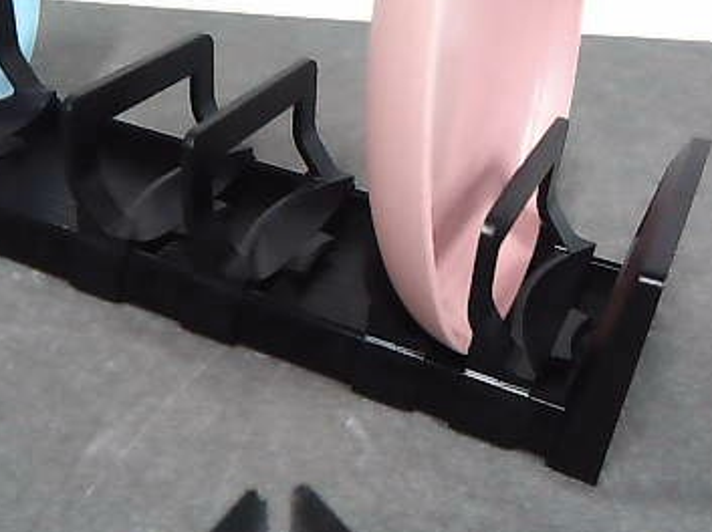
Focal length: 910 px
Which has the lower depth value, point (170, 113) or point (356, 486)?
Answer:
Point (356, 486).
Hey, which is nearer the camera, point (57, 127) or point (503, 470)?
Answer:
Point (503, 470).
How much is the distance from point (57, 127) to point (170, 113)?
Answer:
3.0 in.
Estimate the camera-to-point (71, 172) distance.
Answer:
13.7 in.
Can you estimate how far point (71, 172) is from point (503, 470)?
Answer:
7.7 in.
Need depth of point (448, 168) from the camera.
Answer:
13.8 in.
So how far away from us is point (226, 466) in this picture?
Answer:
11.3 in.
